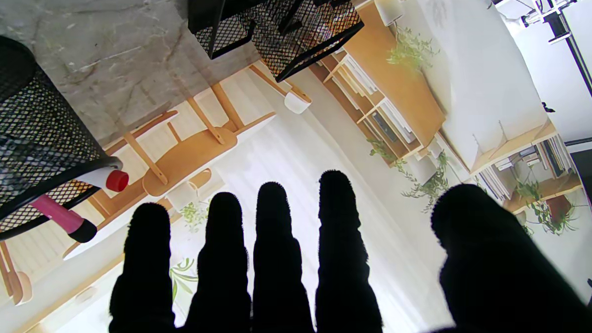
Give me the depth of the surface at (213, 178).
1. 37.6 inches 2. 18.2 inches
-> 2. 18.2 inches
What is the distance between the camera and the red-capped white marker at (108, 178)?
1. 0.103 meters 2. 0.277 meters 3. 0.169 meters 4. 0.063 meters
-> 3. 0.169 meters
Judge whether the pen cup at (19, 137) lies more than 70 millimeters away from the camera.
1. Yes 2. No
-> 1. Yes
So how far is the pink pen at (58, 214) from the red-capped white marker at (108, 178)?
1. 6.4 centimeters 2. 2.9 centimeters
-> 1. 6.4 centimeters
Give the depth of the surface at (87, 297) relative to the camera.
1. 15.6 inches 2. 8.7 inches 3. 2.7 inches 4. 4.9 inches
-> 1. 15.6 inches
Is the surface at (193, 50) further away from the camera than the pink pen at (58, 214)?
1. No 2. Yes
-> 2. Yes
